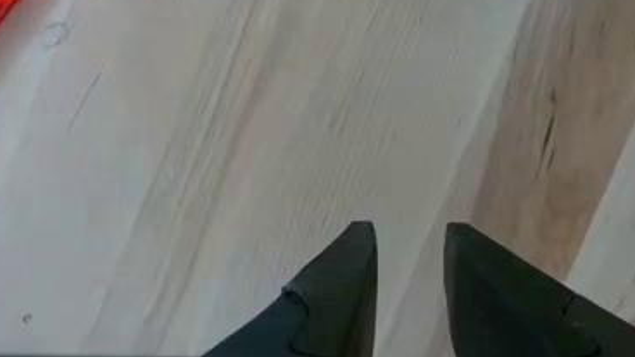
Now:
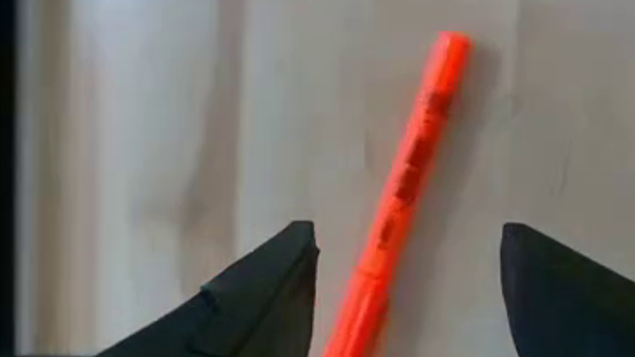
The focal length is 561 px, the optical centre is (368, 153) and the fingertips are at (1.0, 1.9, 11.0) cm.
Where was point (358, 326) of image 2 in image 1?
out of view
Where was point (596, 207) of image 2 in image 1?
[97, 141]
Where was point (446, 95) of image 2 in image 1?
out of view
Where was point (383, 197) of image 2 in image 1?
out of view
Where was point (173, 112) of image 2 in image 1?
out of view
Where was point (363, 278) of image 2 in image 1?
out of view
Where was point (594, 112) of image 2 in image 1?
[122, 61]
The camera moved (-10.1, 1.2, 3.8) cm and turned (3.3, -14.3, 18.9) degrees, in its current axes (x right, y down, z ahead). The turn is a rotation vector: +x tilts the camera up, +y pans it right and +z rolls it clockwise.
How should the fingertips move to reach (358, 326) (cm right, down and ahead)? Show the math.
Match in image 1: out of view, so can't triangulate
Depth ≈ 16.8 cm
Right of the camera = (x - centre x) × depth / focal length = (358 - 368) × 16.8 / 561 = -0.3 cm
Down from the camera = (y - centre y) × depth / focal length = (326 - 153) × 16.8 / 561 = 5.2 cm
From the fingertips = (right, down, depth) - fingertips = (-0.3, 5.2, 16.8) - (1.0, 1.9, 11.0) = (-1.3, 3.3, 5.8) cm
Between the fingers? no
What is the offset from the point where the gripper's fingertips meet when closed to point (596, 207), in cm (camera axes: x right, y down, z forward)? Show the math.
Match in image 1: (97, 141)
Lens distortion: small
Without the rotation = (97, 141) rotated by (-3.3, 14.3, -18.9) degrees = (266, 232)
Disparity in x = 266 - 596 = -330 px
Pixels from centre = 266 - 368 = -102 px
Depth = (focal length × move right - pixels from centre × move ahead) / disparity = (561 × (-10.1) - (-102) × 3.8) / (-330) = (-5666.1 - (-387.6)) / (-330) = -5278.5 / (-330) = 16.0 cm
Right of the camera = (x - centre x) × depth / focal length = (596 - 368) × 16.0 / 561 = 6.5 cm
Down from the camera = (y - centre y) × depth / focal length = (207 - 153) × 16.0 / 561 = 1.5 cm
From the fingertips = (right, down, depth) - fingertips = (6.5, 1.5, 16.0) - (1.0, 1.9, 11.0) = (5.5, -0.4, 5.0) cm
Between the fingers? no
